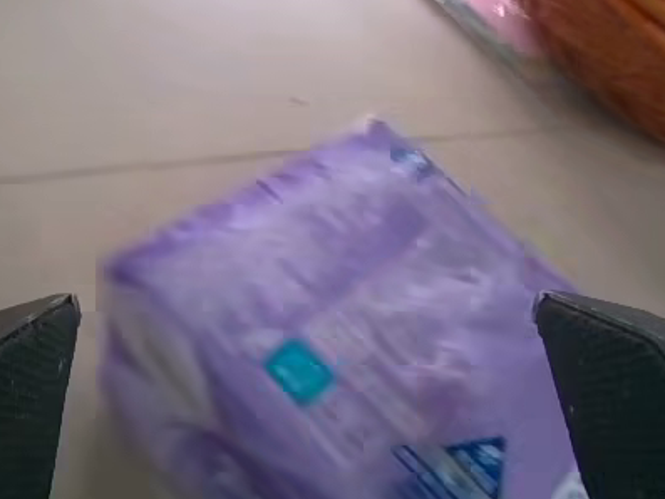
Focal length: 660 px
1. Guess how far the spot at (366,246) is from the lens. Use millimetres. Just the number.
155
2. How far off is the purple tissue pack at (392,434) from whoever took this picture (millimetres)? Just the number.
123
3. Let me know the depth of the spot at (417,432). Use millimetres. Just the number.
125
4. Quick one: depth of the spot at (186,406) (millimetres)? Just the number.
134
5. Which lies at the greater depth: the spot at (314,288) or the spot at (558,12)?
spot at (558,12)
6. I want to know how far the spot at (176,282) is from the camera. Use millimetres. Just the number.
132
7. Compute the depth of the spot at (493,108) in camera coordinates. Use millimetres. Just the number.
351
